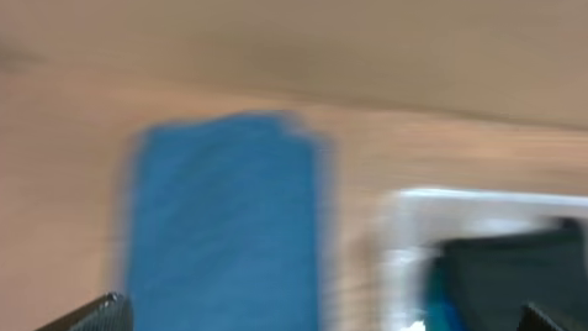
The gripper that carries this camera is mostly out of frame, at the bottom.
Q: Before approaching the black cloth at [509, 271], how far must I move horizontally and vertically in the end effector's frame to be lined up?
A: 190 mm right, then 195 mm down
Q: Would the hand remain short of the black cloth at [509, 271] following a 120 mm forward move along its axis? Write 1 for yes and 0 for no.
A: 1
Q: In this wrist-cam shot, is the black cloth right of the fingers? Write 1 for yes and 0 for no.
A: 1
